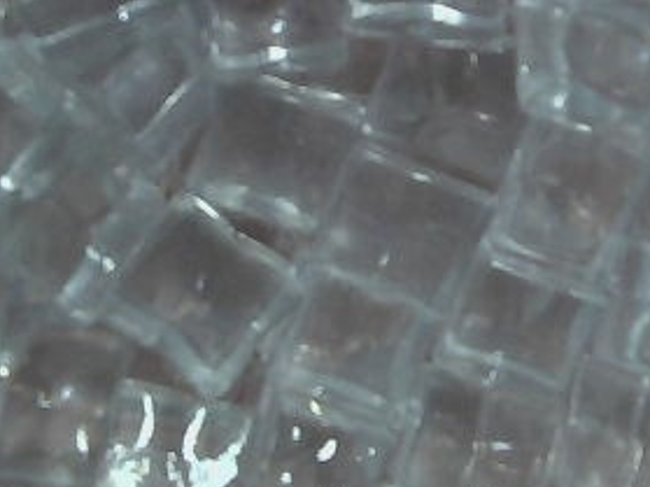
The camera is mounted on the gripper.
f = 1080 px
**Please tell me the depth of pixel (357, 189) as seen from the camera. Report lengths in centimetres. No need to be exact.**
Depth: 16 cm.

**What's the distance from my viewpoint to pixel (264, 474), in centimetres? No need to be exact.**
The depth is 16 cm.

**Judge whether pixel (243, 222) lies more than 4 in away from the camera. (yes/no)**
yes

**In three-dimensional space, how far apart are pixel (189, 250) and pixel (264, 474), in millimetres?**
They're about 35 mm apart.

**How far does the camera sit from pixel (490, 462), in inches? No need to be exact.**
Roughly 6 in.

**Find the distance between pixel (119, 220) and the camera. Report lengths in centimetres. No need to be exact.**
Maybe 15 cm.

